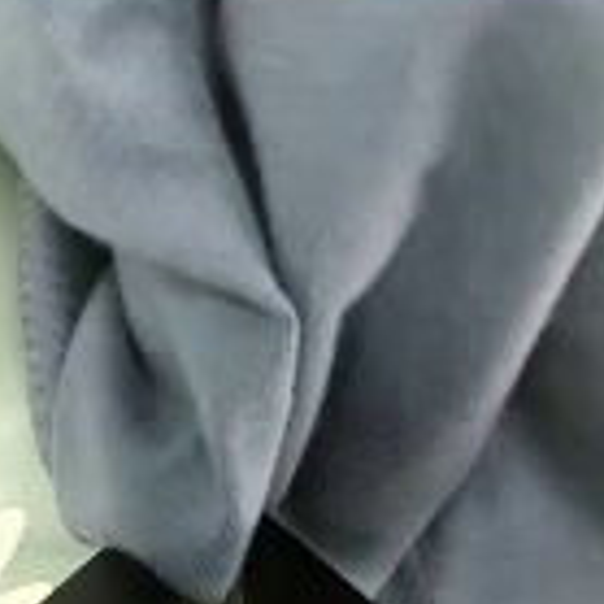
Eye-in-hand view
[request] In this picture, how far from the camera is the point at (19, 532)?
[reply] 7 inches
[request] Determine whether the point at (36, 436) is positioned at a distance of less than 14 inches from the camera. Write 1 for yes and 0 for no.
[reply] 1
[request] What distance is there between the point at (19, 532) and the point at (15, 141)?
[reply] 3 inches
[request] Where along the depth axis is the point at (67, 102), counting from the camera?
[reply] 5 inches
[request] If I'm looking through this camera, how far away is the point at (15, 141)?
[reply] 6 inches
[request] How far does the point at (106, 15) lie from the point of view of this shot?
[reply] 6 inches
